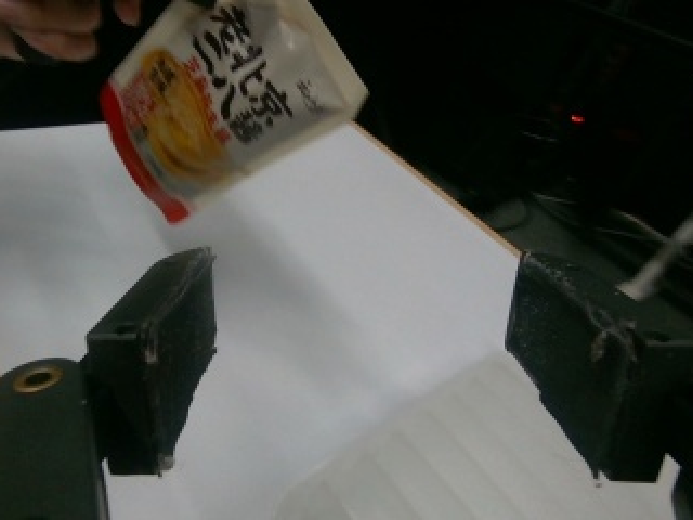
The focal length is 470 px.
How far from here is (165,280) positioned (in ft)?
0.266

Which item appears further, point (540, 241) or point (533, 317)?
point (540, 241)

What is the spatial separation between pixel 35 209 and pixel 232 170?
28.9 cm

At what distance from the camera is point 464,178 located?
183.3 centimetres

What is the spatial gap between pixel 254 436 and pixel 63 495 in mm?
288

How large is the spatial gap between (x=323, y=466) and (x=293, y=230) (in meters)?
0.282

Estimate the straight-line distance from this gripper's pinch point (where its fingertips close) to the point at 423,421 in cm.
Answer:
19.8

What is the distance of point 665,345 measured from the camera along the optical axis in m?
0.067

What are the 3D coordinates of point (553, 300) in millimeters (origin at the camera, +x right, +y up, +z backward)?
(37, -7, -87)

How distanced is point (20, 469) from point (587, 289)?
0.085 meters

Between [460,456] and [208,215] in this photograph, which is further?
[208,215]

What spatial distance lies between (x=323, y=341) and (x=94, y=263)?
208 mm

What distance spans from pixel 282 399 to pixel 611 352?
295mm

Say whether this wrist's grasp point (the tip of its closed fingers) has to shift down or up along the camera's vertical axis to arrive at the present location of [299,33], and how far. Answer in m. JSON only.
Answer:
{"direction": "up", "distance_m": 0.103}

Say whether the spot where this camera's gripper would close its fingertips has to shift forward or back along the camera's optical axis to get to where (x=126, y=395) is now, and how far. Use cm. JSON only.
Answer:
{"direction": "back", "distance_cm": 4.7}

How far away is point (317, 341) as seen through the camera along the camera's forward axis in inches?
15.33

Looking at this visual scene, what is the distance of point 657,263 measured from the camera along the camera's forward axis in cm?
164.2

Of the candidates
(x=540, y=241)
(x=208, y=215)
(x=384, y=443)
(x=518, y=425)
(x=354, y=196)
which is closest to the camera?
(x=384, y=443)

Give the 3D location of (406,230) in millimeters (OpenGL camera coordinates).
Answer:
(67, 33, -541)

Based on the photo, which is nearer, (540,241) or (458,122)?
(458,122)

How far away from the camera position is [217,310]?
386mm

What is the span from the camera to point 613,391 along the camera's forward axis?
2.82 inches

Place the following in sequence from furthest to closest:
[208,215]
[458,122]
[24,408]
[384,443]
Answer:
[458,122]
[208,215]
[384,443]
[24,408]

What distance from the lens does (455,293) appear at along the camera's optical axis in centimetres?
47.9

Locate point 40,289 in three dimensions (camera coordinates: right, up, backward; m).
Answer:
(-0.243, -0.023, -0.357)

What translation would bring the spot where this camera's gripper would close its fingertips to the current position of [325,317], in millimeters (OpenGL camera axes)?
(-20, -44, -298)

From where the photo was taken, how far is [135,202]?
0.463m
